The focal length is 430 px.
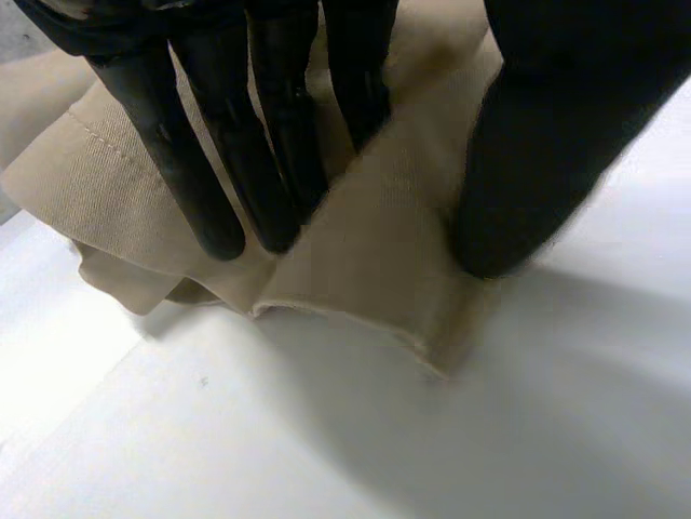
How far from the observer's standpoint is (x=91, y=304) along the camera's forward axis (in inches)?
9.07

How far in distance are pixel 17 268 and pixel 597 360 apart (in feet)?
1.360

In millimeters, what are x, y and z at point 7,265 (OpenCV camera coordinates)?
(-297, 2, 367)

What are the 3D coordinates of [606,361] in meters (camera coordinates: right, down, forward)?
(0.085, 0.032, 0.137)

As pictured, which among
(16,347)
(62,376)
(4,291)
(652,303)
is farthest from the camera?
(4,291)

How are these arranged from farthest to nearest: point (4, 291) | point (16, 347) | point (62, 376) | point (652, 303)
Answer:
point (4, 291) → point (16, 347) → point (62, 376) → point (652, 303)

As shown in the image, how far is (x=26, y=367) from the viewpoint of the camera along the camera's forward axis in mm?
223

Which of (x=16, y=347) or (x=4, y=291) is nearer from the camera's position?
(x=16, y=347)

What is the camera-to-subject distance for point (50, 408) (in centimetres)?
18.4

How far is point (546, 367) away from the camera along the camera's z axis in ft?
0.463

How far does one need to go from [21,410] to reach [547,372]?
222 mm

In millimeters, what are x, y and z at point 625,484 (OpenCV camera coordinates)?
(76, 60, 114)

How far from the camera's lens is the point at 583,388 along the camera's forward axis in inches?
5.25

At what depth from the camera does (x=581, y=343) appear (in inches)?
5.65

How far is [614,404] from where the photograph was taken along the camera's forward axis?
0.419 ft

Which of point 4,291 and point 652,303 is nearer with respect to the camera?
point 652,303

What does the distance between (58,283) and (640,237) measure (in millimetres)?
335

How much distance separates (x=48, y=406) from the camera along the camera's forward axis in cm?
18.6

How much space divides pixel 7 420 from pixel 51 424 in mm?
36

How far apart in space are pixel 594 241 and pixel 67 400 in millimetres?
231

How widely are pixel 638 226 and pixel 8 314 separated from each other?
372mm

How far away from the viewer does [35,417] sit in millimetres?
183
